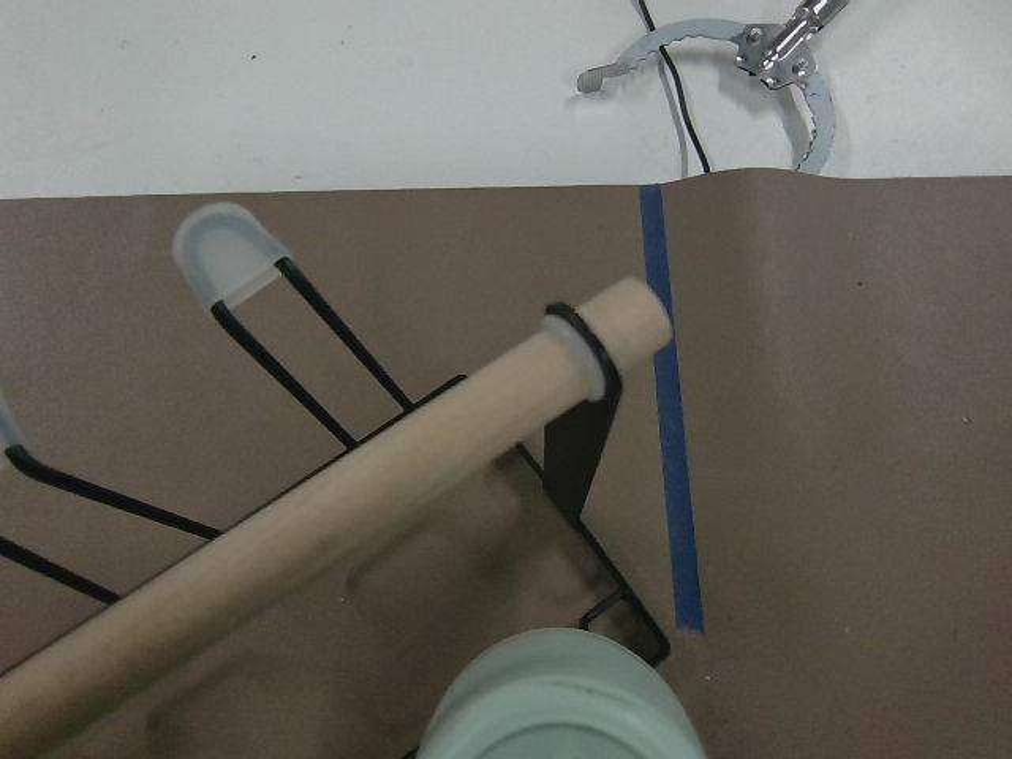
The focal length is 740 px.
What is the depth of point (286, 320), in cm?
31.9
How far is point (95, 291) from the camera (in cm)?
32.6
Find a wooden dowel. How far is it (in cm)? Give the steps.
Position in the image: (364, 498)
Endpoints: (261, 511), (305, 581)
Apparent span = sqrt((305 - 261)^2 + (581 - 511)^2) = 83 px
Real span ≈ 1.3 cm
Depth = focal length * real span / apparent span = 740 * 1.3 / 83 = 11.6 cm
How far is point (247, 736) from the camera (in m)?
0.263
